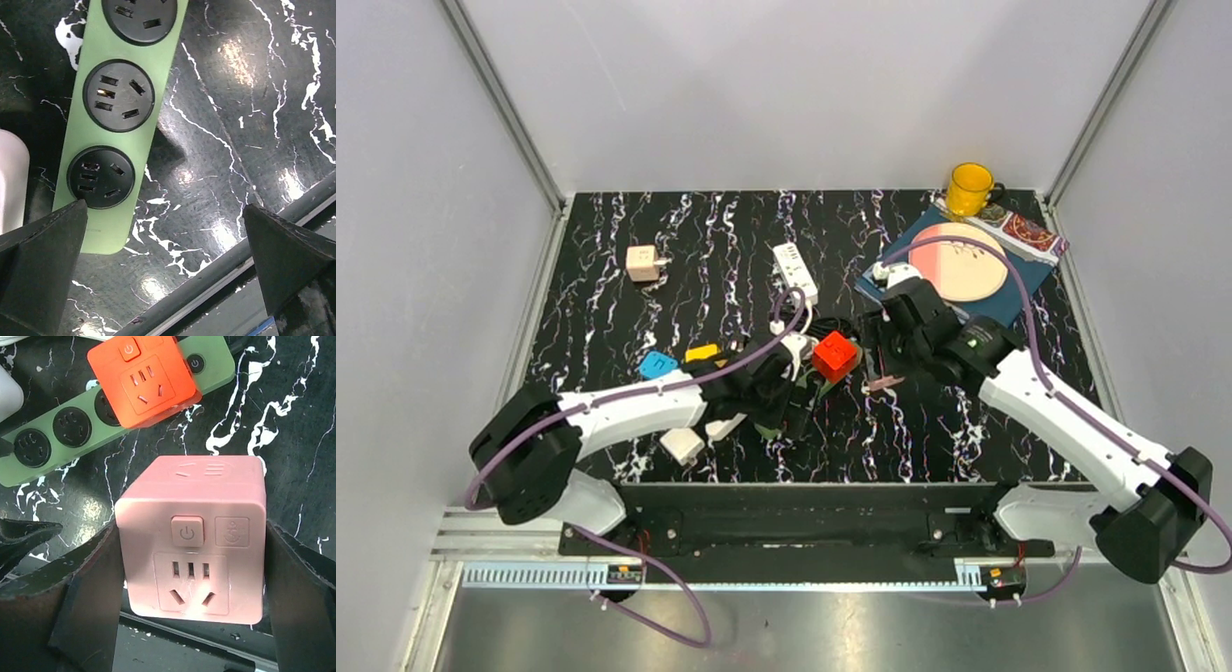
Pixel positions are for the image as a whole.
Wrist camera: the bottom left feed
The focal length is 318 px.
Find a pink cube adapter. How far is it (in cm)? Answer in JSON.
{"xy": [192, 539], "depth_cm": 12.1}
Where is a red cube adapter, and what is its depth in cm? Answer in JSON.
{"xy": [144, 368], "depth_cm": 21.4}
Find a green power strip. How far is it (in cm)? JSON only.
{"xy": [60, 434], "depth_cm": 28.9}
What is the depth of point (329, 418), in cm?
29.6
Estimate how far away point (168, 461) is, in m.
0.163
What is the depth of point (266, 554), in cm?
13.2
